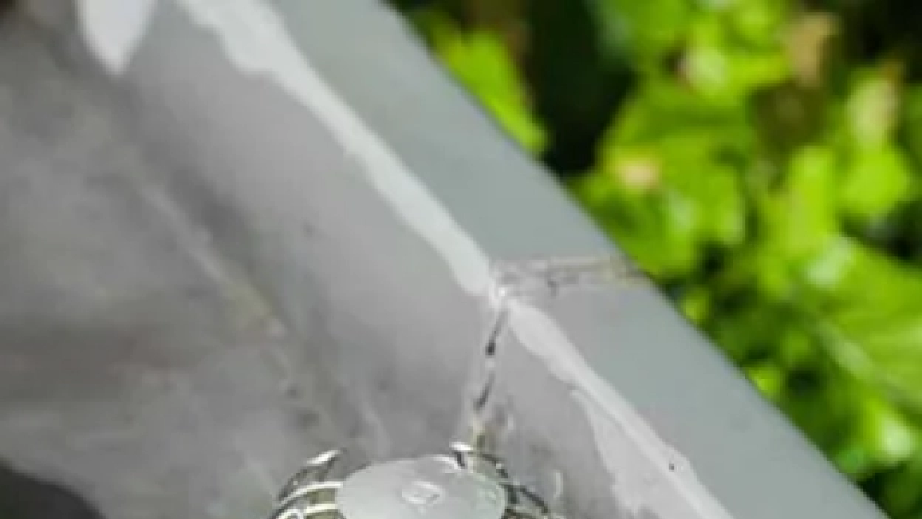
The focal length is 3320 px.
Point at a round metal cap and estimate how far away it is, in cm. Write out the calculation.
Position in the image: (421, 503)
Edges: (336, 500), (506, 507)
Span in pixels = sqrt((506 - 336)^2 + (507 - 500)^2) = 170 px
Real span: about 4.7 cm
Depth = focal length * real span / span in pixels = 3320 * 4.7 / 170 = 91.8 cm
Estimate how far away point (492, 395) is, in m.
1.029
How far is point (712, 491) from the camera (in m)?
0.930
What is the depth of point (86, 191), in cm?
125.5
